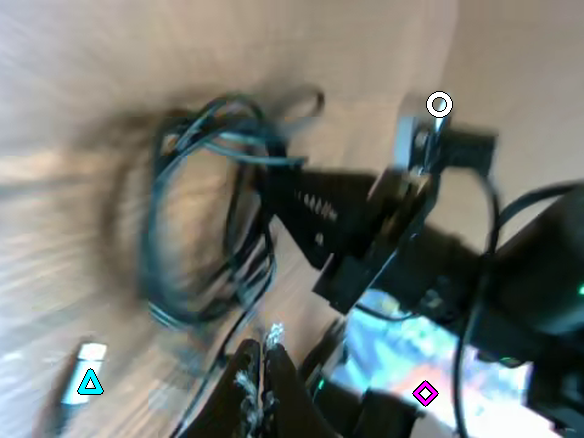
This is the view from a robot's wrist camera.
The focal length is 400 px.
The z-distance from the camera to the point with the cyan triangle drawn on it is 19.7 cm.
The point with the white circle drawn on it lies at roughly 21.5 cm from the camera.
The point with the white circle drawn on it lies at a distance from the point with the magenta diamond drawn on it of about 104.6 cm.
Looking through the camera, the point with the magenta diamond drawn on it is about 107.5 cm away.
